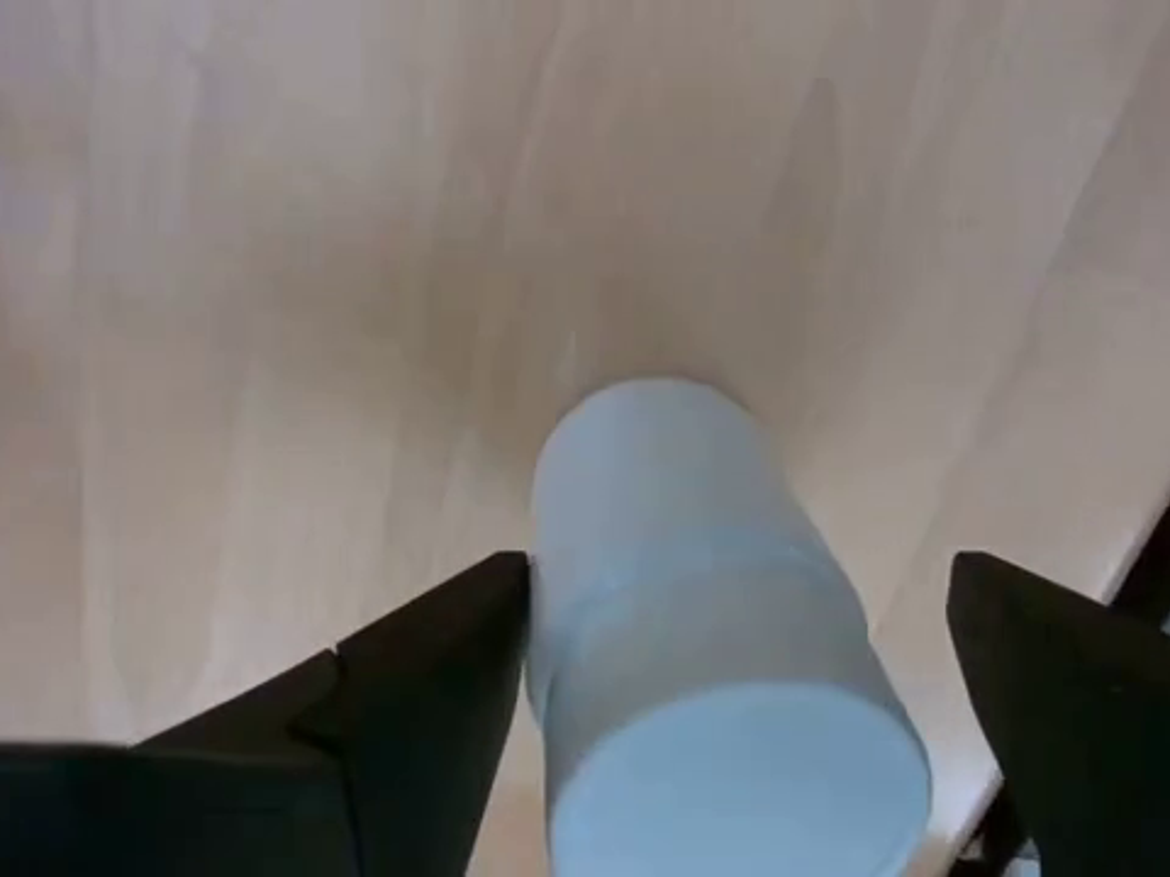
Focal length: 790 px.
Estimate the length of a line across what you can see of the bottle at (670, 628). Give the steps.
Physical size ~ 3.8 cm
Opposite edges: (530, 628), (866, 628)
Apparent size = 866 - 530 = 336 px
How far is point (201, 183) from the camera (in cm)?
11.2
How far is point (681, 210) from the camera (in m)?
0.121
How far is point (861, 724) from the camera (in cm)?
7.2
